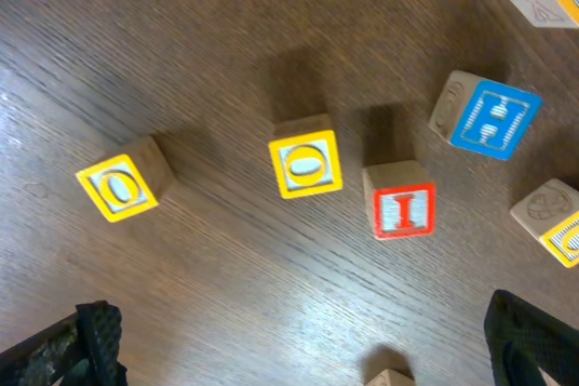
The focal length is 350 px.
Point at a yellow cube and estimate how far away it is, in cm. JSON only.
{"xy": [126, 182], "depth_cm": 16.8}
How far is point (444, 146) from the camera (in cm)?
19.3
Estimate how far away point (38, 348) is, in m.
0.066
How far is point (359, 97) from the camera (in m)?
0.183
